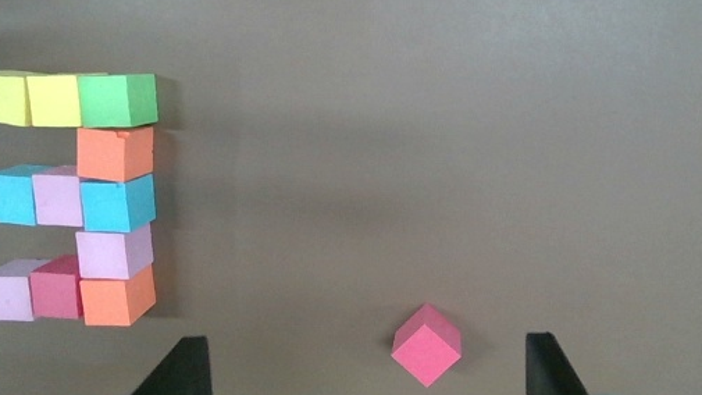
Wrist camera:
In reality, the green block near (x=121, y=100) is 6 centimetres wide.
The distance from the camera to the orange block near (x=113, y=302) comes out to 66 centimetres.
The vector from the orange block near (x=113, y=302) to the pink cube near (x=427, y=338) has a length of 39 centimetres.
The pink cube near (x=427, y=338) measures 8 centimetres across.
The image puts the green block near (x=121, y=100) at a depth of 61 centimetres.
